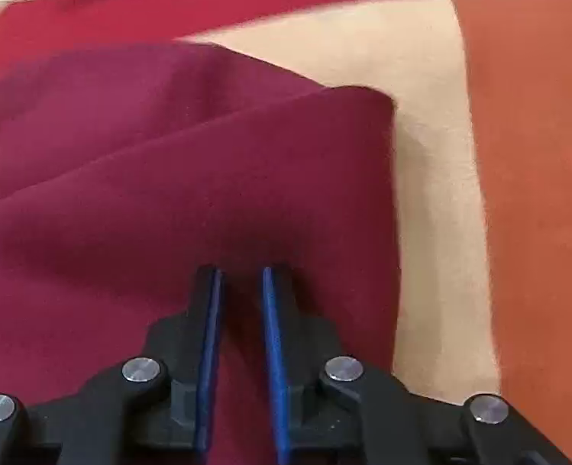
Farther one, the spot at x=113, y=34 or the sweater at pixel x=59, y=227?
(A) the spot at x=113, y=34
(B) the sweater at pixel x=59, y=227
A
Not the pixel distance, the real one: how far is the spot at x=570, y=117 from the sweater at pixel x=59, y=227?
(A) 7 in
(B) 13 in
A
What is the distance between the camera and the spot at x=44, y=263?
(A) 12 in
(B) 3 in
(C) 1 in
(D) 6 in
D
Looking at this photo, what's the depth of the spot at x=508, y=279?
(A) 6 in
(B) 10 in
A
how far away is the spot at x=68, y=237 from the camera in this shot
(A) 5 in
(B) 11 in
A
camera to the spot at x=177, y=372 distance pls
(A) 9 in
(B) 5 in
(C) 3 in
C
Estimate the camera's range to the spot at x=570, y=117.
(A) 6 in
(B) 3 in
A
